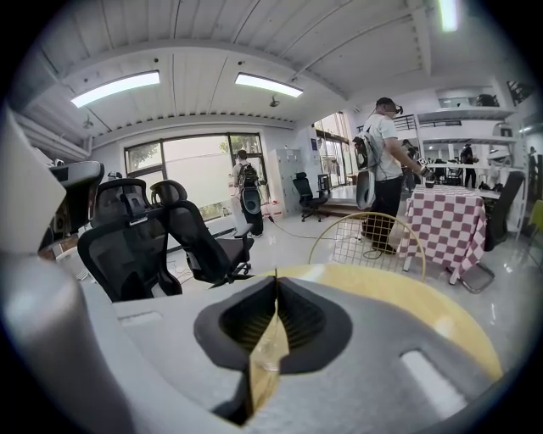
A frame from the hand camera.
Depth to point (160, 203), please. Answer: ~66 centimeters
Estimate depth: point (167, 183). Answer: ~63 centimeters
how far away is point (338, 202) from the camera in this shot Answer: ~322 centimeters
